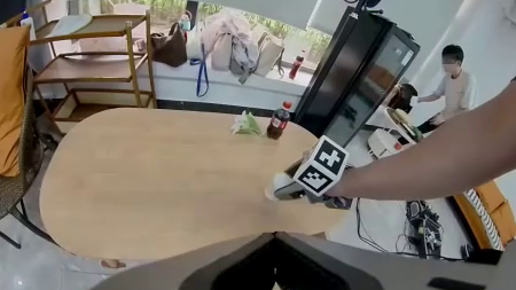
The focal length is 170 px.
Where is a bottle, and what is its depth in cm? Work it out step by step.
Location: (281, 116)
Edges: (270, 138), (288, 102)
Apparent span = √((288 - 270)² + (138 - 102)²) = 40 px
Physical span ≈ 15.3 cm
Distance = focal length × physical span / apparent span = 170 × 15.3 / 40 = 65.0 cm
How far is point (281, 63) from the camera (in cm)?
137.1
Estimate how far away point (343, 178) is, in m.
0.32
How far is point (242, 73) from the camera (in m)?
1.07
